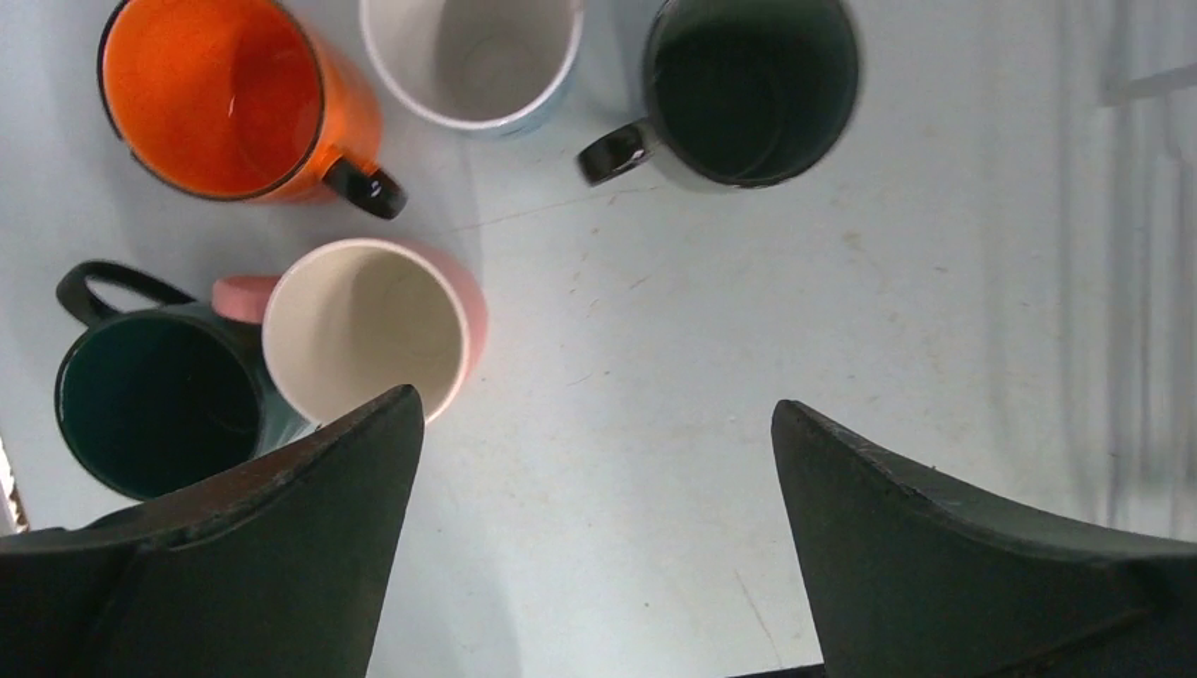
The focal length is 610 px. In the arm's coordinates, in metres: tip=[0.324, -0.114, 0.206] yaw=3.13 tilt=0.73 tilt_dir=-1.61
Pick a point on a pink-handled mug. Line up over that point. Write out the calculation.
Pink-handled mug: at (371, 311)
Going straight down, the gripper lands at: (589, 321)
Offset right in the picture ~ -0.119 m
Offset up in the picture ~ 0.008 m
Picture right, in the arm's axes = (cos(yaw), sin(yaw)) = (cos(3.13), sin(3.13)) = (-1.000, 0.012)
Picture up, in the arm's axes = (-sin(yaw), cos(yaw)) = (-0.012, -1.000)
Move = offset right * picture right + offset up * picture up = -0.119 * (-1.000, 0.012) + 0.008 * (-0.012, -1.000) = (0.119, -0.009) m
Goal = tip + move = (0.324, -0.114) + (0.119, -0.009) = (0.443, -0.123) m
Distance to move = sqrt(0.119**2 + (-0.009)**2) = 0.119 m
Lined up before the move (within 0.02 m)? 0.119 >= 0.02, so no
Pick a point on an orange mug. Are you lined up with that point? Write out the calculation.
Orange mug: at (239, 105)
Going straight down, the gripper lands at: (589, 321)
Offset right in the picture ~ -0.183 m
Offset up in the picture ~ 0.117 m
Picture right, in the arm's axes = (cos(yaw), sin(yaw)) = (cos(3.13), sin(3.13)) = (-1.000, 0.012)
Picture up, in the arm's axes = (-sin(yaw), cos(yaw)) = (-0.012, -1.000)
Move = offset right * picture right + offset up * picture up = -0.183 * (-1.000, 0.012) + 0.117 * (-0.012, -1.000) = (0.182, -0.119) m
Goal = tip + move = (0.324, -0.114) + (0.182, -0.119) = (0.506, -0.233) m
Distance to move = sqrt(0.182**2 + (-0.119)**2) = 0.217 m
Lined up (within 0.02 m)? 0.217 >= 0.02, so no
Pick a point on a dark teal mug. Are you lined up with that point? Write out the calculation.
Dark teal mug: at (172, 410)
Going straight down, the gripper lands at: (589, 321)
Offset right in the picture ~ -0.201 m
Offset up in the picture ~ -0.034 m
Picture right, in the arm's axes = (cos(yaw), sin(yaw)) = (cos(3.13), sin(3.13)) = (-1.000, 0.012)
Picture up, in the arm's axes = (-sin(yaw), cos(yaw)) = (-0.012, -1.000)
Move = offset right * picture right + offset up * picture up = -0.201 * (-1.000, 0.012) + (-0.034) * (-0.012, -1.000) = (0.201, 0.032) m
Goal = tip + move = (0.324, -0.114) + (0.201, 0.032) = (0.525, -0.082) m
Distance to move = sqrt(0.201**2 + 0.032**2) = 0.204 m
Lined up (within 0.02 m)? 0.204 >= 0.02, so no
